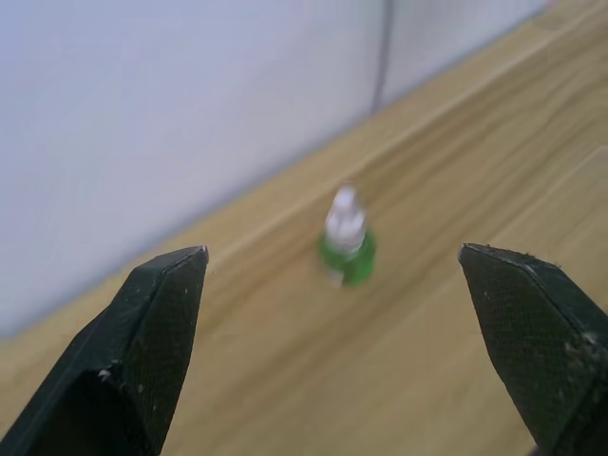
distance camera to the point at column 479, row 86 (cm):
43.8
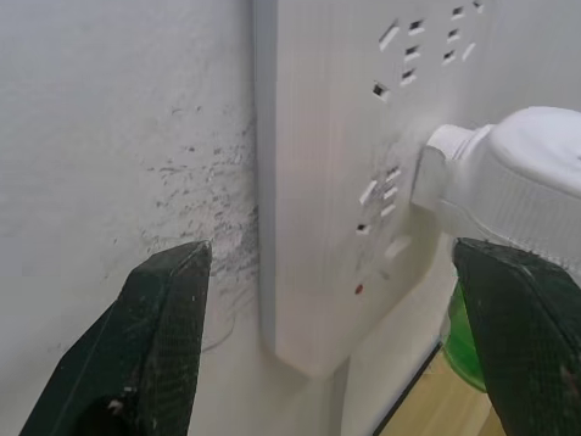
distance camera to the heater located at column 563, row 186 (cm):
11.1
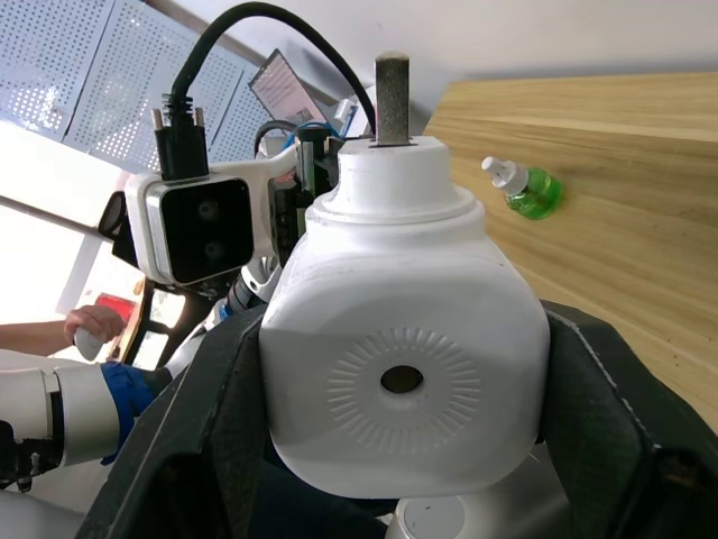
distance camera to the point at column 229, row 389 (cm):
6.9
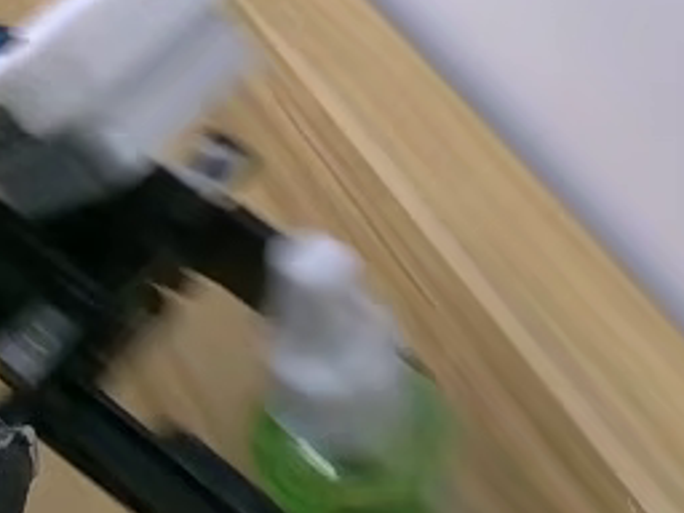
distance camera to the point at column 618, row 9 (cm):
37.2
